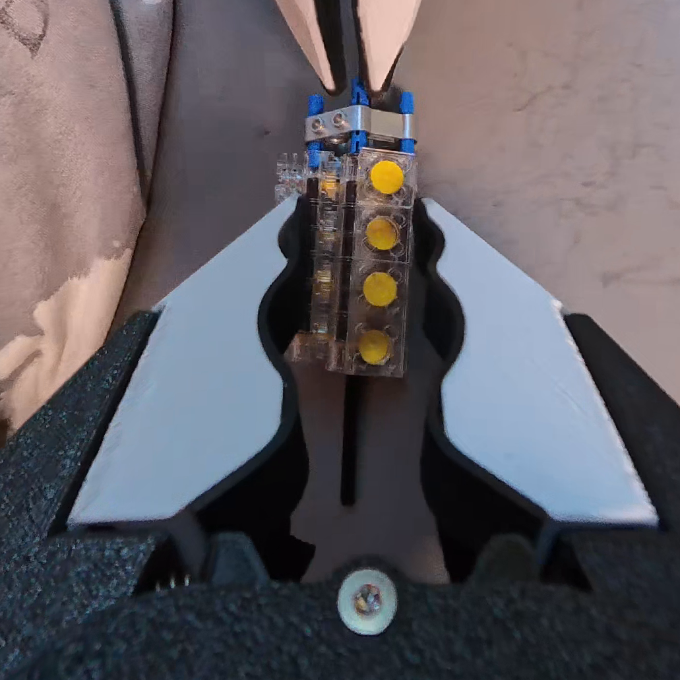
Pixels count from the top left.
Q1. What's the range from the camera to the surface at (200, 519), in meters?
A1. 0.068

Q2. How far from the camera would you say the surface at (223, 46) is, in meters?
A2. 0.217

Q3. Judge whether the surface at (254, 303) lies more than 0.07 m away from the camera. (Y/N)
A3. Y

